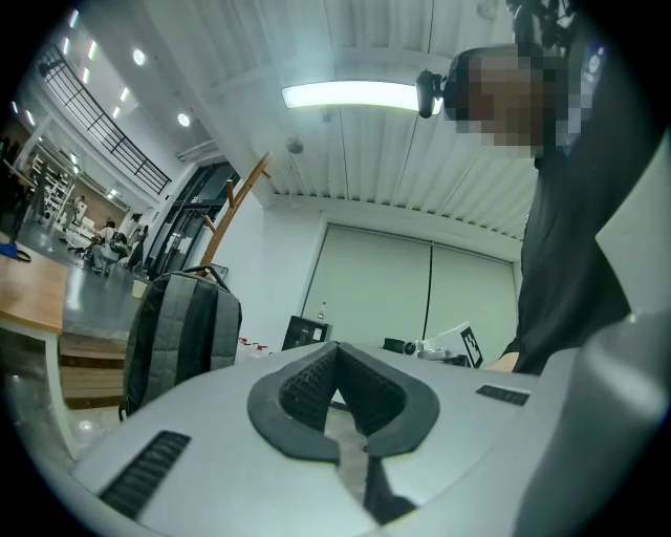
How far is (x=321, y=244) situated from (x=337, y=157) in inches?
50.46

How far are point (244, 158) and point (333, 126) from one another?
130.1cm

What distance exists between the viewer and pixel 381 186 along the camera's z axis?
1.96 meters

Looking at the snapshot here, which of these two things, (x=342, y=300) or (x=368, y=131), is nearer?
(x=368, y=131)

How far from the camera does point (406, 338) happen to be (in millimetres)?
1932

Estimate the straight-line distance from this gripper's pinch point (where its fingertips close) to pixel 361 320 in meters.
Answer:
2.11

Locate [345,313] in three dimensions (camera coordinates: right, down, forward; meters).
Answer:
(0.135, 0.643, 2.141)

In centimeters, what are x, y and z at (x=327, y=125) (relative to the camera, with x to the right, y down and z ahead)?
(-8.3, -146.0, 131.1)

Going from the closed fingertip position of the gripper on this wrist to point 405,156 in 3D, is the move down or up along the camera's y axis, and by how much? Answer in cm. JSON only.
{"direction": "up", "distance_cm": 125.2}

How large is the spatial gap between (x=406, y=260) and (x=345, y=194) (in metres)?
1.37

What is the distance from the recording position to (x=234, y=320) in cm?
38.7

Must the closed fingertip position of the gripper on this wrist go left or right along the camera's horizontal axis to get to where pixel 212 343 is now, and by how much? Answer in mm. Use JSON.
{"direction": "left", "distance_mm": 325}

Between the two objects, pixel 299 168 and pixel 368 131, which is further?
pixel 299 168

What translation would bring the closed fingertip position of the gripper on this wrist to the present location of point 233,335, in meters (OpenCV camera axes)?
(-0.291, 0.136, 0.264)

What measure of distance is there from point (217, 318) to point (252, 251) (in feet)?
7.71

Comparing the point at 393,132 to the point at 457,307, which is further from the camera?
the point at 457,307

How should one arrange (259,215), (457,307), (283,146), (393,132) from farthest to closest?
(259,215), (457,307), (283,146), (393,132)

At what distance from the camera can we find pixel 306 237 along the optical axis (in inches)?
94.75

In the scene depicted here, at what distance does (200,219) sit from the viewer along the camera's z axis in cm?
323.0

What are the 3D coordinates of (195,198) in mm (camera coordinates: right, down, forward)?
(-4041, -1967, 3475)

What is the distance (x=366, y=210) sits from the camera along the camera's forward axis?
232.8cm

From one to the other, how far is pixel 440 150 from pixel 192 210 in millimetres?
5523

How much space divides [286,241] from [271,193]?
3.276 ft

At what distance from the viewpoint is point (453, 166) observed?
1336 millimetres

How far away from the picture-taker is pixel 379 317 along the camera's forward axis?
206.8cm

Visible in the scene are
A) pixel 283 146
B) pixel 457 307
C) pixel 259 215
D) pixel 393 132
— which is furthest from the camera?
pixel 259 215

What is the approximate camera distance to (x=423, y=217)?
2184 mm
